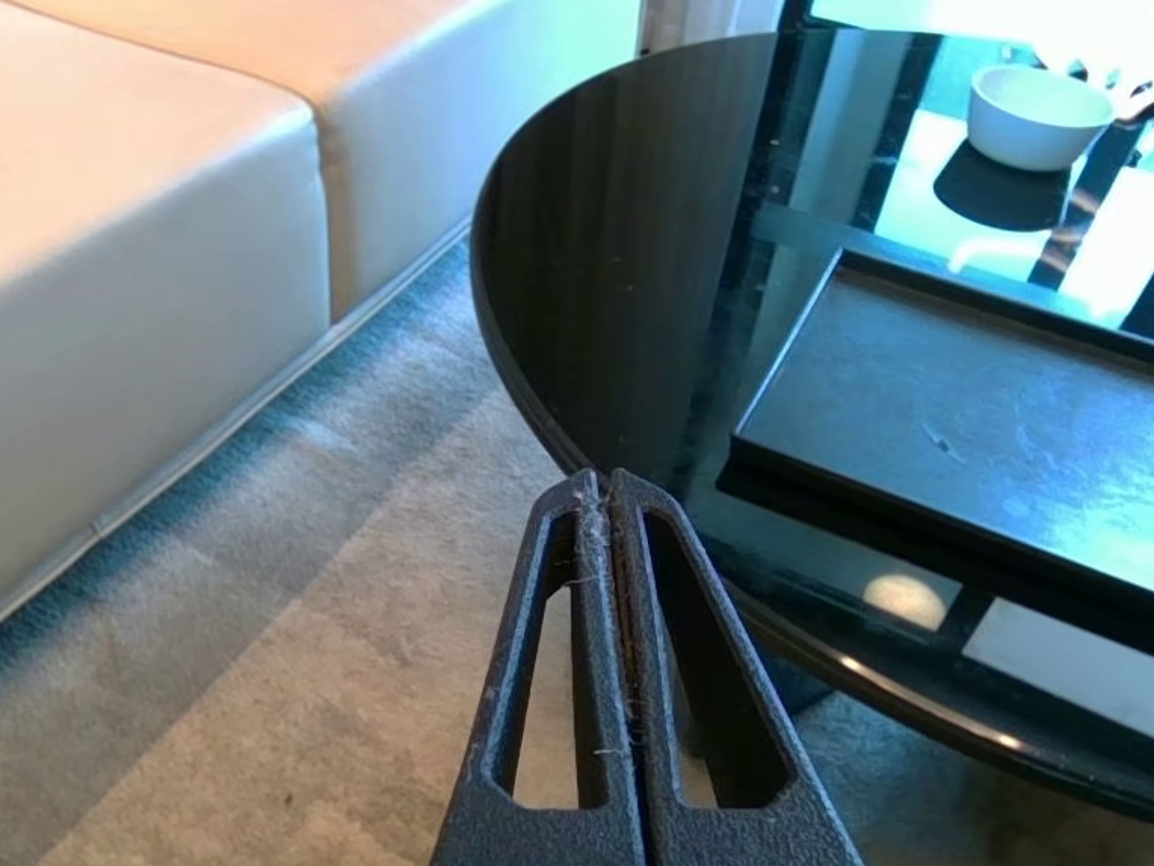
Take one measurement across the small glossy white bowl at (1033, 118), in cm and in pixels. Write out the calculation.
Real span ≈ 10.7 cm
Opposite edges: (969, 110), (1104, 128)
Span in the image = sqrt((1104 - 969)^2 + (128 - 110)^2) = 136 px
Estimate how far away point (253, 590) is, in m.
1.054
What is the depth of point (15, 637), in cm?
99.4
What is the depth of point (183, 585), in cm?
105.2
